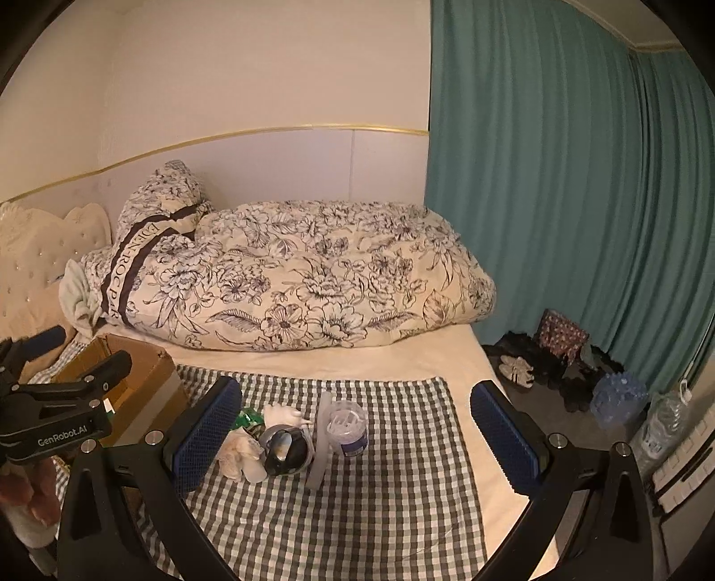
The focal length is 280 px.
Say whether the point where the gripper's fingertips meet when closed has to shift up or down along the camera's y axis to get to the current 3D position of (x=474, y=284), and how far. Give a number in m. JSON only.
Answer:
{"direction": "up", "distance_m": 0.083}

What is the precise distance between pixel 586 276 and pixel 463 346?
1437 mm

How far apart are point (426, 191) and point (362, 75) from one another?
2.044ft

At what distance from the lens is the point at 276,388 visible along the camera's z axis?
0.52 m

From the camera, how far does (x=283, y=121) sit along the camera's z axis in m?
1.03

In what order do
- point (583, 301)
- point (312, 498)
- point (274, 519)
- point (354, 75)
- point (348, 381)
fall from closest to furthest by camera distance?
1. point (274, 519)
2. point (312, 498)
3. point (348, 381)
4. point (354, 75)
5. point (583, 301)

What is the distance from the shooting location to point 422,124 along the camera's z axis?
3.331ft

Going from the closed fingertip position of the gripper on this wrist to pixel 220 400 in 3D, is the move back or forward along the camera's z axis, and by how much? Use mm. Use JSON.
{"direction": "back", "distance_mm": 39}

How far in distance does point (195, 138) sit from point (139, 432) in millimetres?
1384

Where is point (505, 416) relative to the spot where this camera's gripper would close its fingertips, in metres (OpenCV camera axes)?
(0.049, 0.003, -0.051)

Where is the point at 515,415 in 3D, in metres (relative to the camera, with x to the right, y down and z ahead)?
(0.054, 0.040, 0.078)

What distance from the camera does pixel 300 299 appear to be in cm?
61.7

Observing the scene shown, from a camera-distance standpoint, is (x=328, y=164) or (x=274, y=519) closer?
(x=274, y=519)

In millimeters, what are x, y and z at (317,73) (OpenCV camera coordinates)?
(-177, -1020, 921)

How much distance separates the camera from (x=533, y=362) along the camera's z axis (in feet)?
4.60

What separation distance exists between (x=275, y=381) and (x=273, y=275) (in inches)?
9.88

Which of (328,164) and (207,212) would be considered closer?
(207,212)

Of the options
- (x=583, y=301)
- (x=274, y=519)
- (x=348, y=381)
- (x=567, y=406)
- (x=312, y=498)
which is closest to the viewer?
(x=274, y=519)

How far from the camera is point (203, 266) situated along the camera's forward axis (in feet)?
2.01

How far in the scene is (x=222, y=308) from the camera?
22.68 inches

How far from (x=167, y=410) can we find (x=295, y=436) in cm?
22.2

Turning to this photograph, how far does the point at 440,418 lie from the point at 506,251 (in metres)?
1.17

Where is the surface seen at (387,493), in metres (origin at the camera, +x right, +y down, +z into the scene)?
(0.044, 0.277, 0.326)

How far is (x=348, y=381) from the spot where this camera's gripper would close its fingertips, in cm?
42.0

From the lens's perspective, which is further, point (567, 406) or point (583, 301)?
point (583, 301)

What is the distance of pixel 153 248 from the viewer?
60.0 centimetres

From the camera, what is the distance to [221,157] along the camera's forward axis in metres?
1.10
